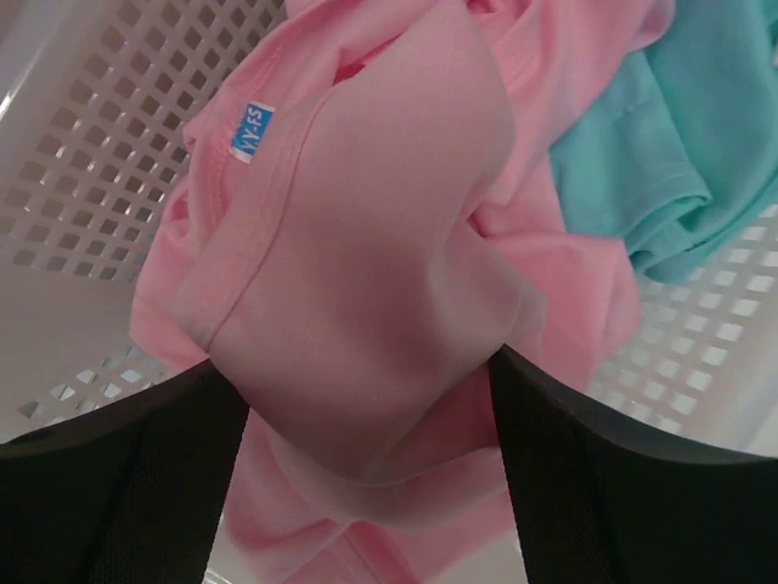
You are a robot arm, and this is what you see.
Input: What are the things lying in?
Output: They are in a white plastic basket with holes in its sides.
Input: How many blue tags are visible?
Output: One blue tag.
Input: How far is the teal t-shirt at pixel (681, 158) beyond where the jaws currently end, along the gripper axis in centimeters? No need to be exact. Just the number.
Output: 8
Input: Does the teal t-shirt at pixel (681, 158) lie on the left-hand or right-hand side of the gripper?
Output: right
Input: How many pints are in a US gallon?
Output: Eight pints.
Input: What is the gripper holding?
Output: It is holding a piece of pink fabric.
